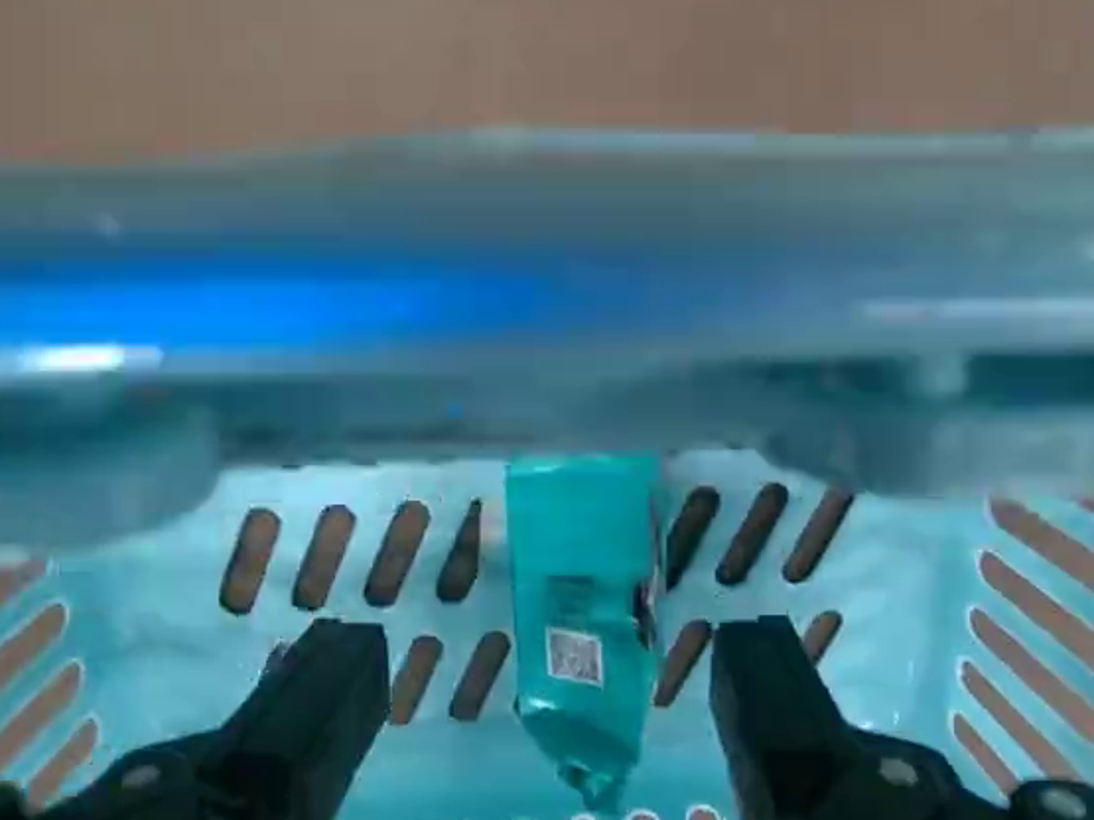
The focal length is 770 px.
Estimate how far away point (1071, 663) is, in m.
0.192
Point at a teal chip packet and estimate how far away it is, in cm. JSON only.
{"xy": [582, 513], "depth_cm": 18.4}
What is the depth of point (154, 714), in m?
0.238
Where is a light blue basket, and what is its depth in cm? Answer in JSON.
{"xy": [160, 657], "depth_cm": 23.4}
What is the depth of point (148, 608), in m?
0.228
